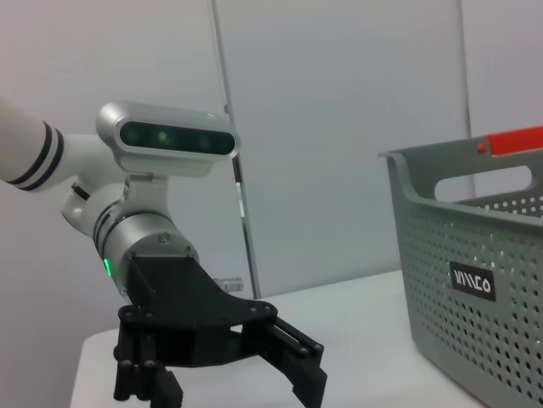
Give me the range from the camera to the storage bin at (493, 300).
41.2 cm or so.

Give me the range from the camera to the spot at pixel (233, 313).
38.1 cm or so.

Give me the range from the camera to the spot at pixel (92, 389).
60.8 cm or so.

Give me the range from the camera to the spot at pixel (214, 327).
36.5 cm or so.

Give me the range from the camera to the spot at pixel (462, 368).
47.5 cm or so.

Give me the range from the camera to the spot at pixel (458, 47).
87.3 cm or so.

